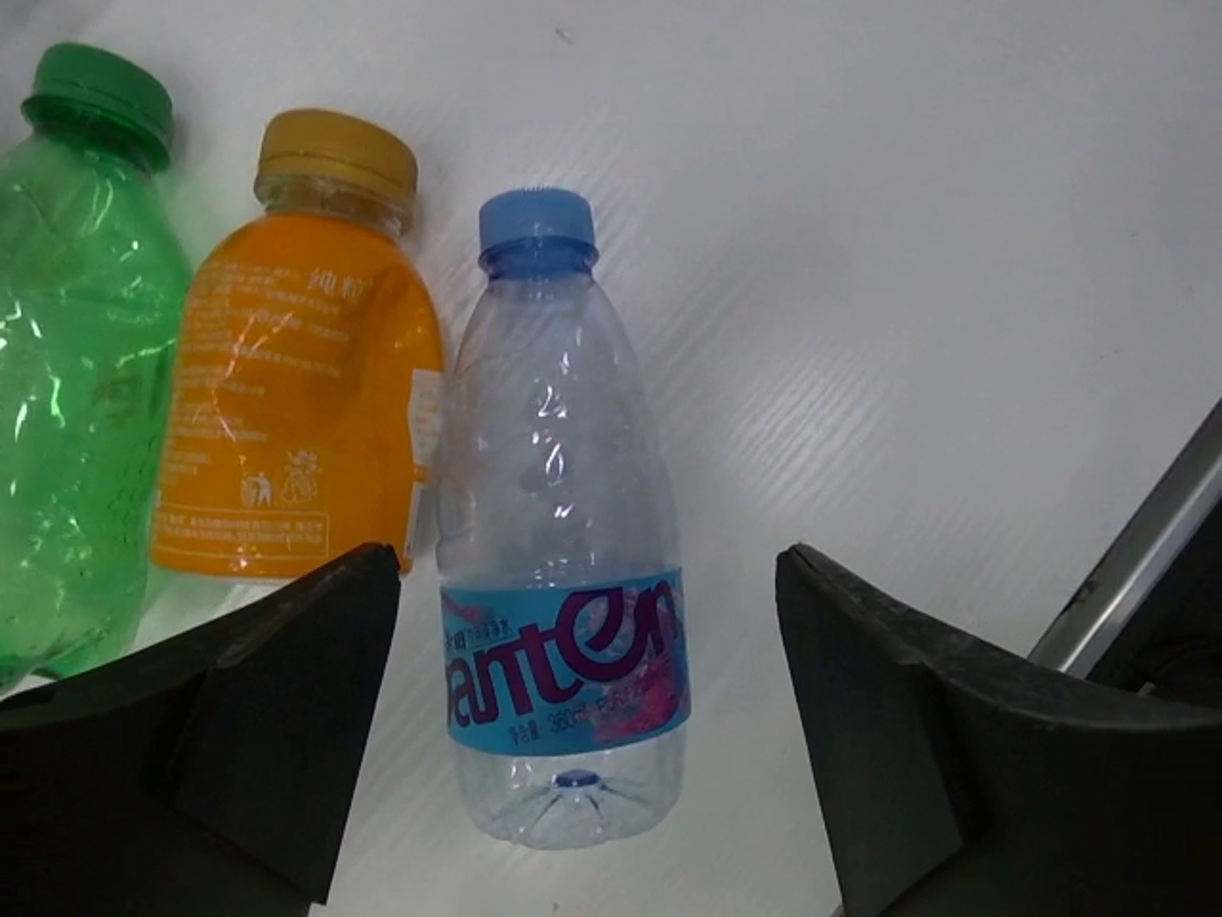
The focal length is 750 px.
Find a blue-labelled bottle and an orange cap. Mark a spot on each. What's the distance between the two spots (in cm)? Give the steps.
Blue-labelled bottle: pixel (558, 553), depth ≈ 16.9 cm
Orange cap: pixel (308, 142), depth ≈ 18.2 cm
Offset in the image plane ≈ 11.7 cm
Depth offset = 18.2 - 16.9 = 1.3 cm
Distance = √(offset in the image plane² + depth offset²) = √(11.7² + 1.3²) = 11.8 cm
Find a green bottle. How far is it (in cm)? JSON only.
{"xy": [96, 272], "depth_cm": 18.1}
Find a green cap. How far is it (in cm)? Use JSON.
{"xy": [83, 85], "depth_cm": 18.6}
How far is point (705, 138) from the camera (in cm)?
23.1
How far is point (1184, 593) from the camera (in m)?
0.25
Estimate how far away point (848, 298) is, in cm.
23.9
